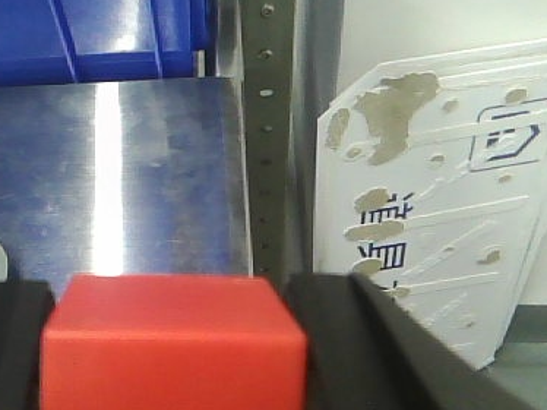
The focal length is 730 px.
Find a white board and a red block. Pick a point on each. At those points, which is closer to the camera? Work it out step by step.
White board: pixel (461, 186), depth ≈ 90.0 cm
Red block: pixel (176, 388), depth ≈ 8.9 cm
Comparison: 8.9 < 90.0
Answer: red block
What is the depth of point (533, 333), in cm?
116.9
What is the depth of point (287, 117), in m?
0.759
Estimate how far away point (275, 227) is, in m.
0.877
